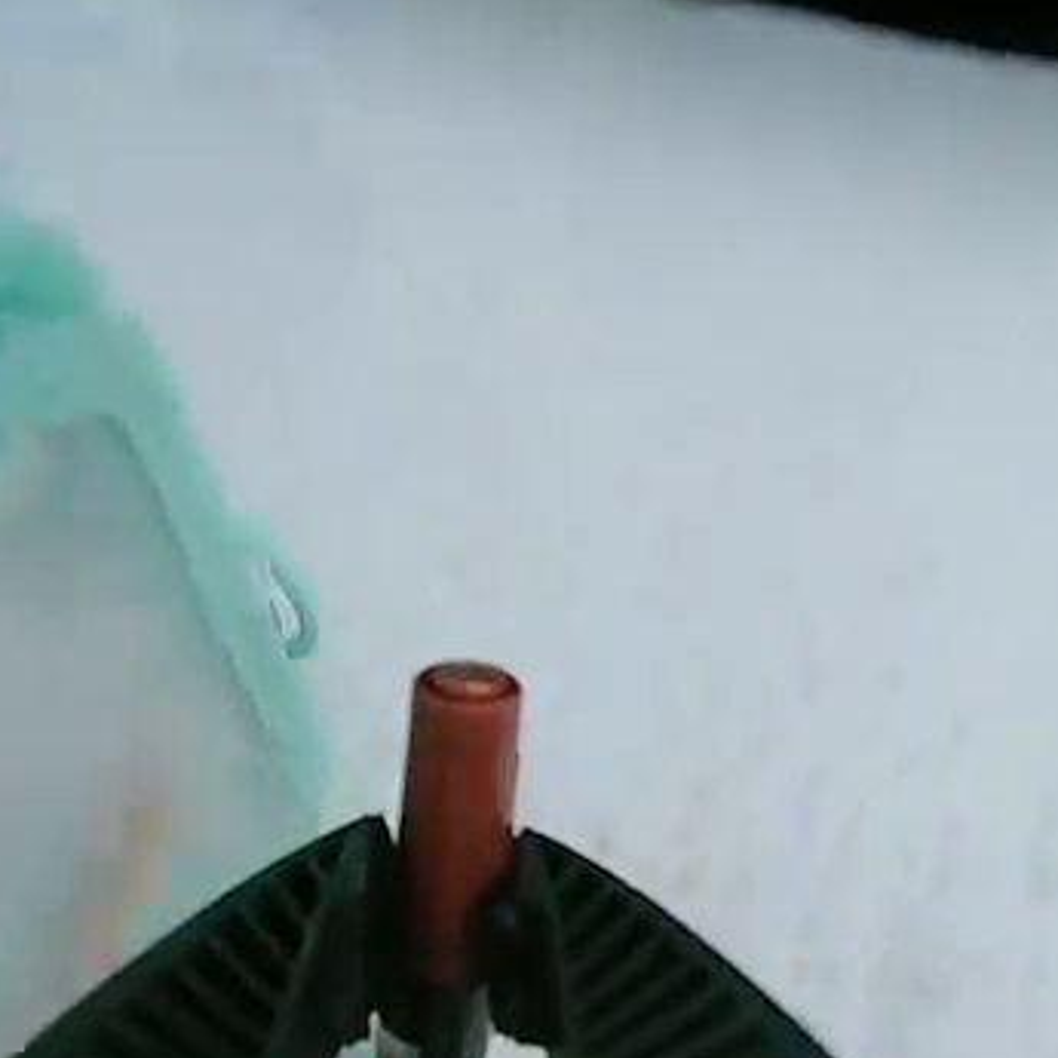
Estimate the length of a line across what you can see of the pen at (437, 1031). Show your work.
Real span ≈ 1.1 cm
Edges: (379, 1024), (485, 1037)
Span in the image = √((485 - 379)² + (1037 - 1024)²) = 107 px
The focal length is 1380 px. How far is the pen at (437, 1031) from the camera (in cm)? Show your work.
Depth = focal length · real span / span in the image = 1380 · 1.1 / 107 = 14.2 cm
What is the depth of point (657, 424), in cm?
34.9
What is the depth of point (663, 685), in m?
0.324
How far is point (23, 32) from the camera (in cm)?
41.4
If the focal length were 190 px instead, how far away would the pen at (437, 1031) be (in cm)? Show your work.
Depth = focal length · real span / span in the image = 190 · 1.1 / 107 = 2.0 cm
